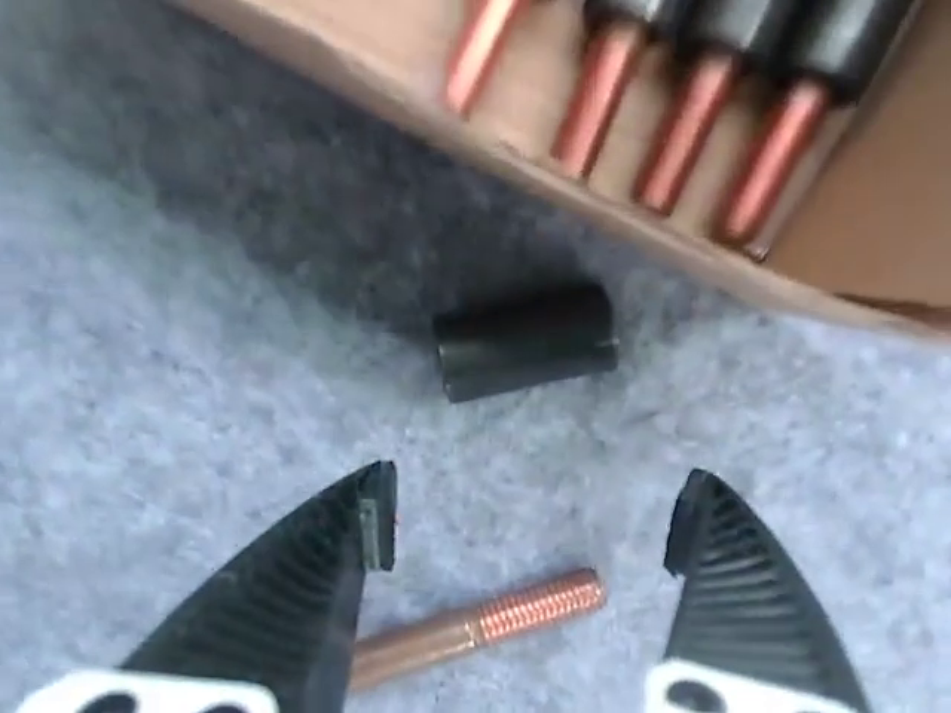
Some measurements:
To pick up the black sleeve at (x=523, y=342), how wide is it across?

~1.9 centimetres

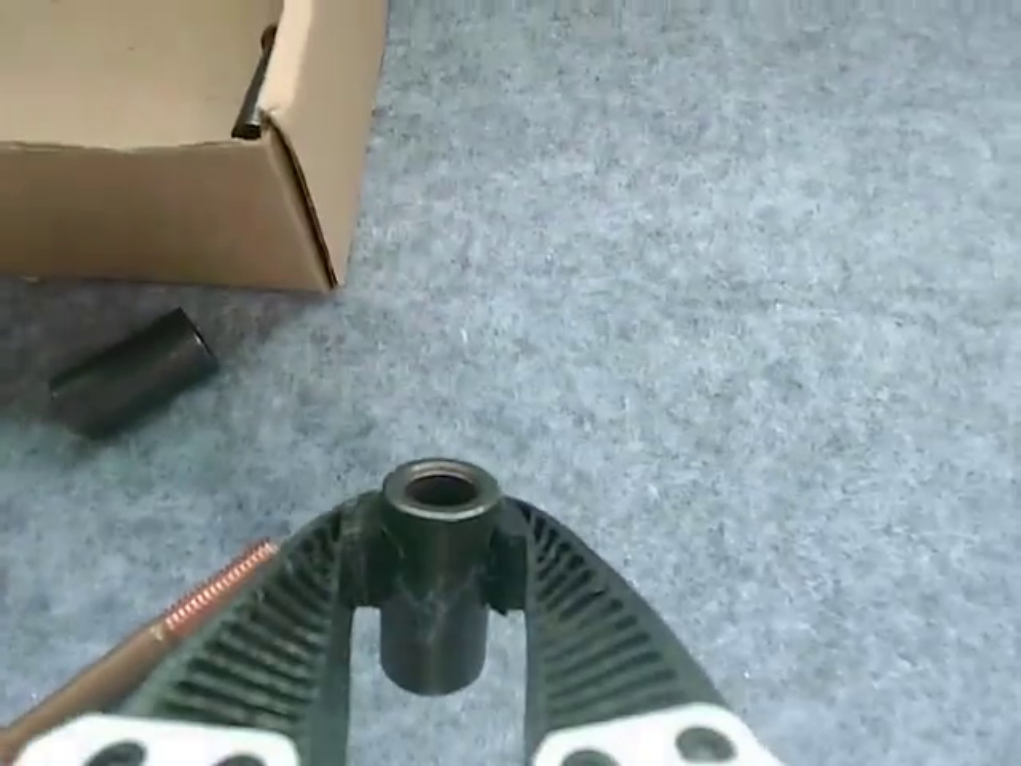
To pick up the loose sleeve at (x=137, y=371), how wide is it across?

~1.8 centimetres

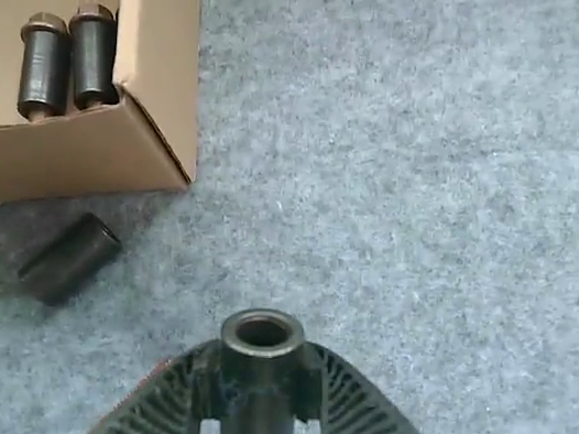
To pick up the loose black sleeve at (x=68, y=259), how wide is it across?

~1.9 centimetres

